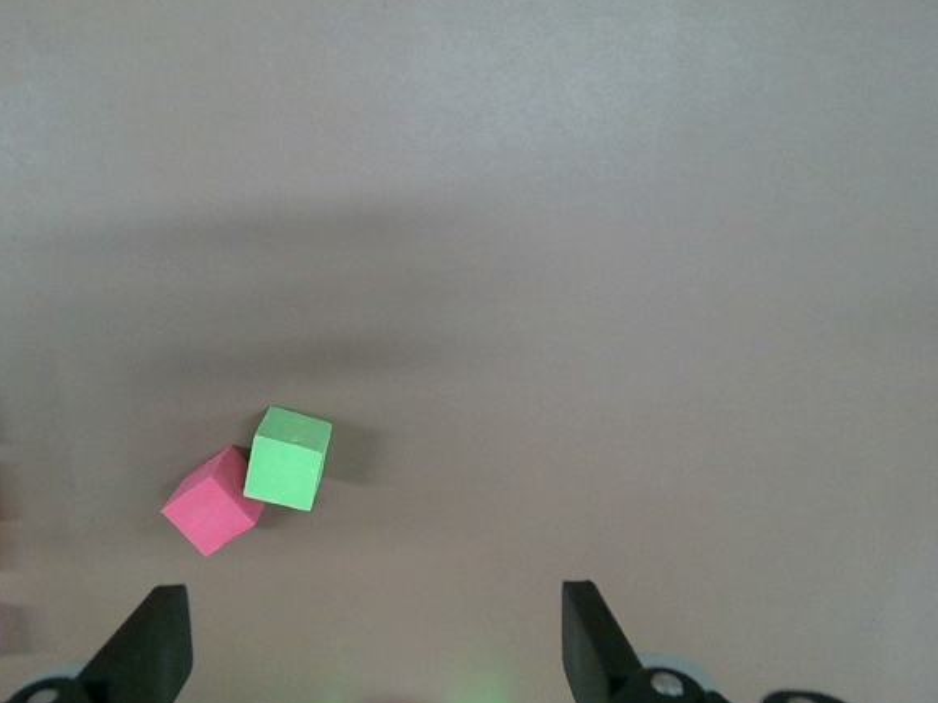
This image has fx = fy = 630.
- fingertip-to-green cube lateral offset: left 4 inches
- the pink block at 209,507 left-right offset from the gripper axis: left 7 inches
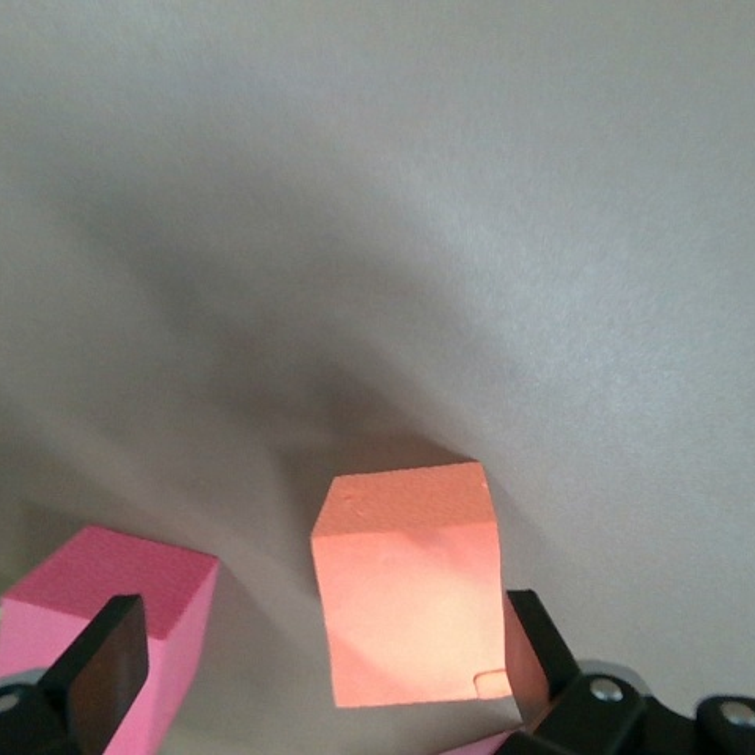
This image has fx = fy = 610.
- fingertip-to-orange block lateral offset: right 1 inch
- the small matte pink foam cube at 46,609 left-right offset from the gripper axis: left 4 inches
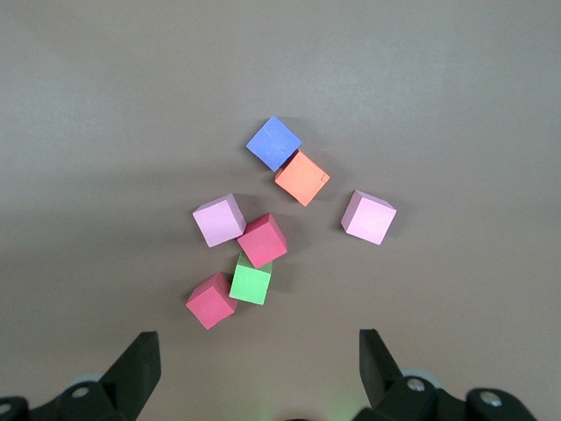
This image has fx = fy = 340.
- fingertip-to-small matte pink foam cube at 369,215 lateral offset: right 6 inches
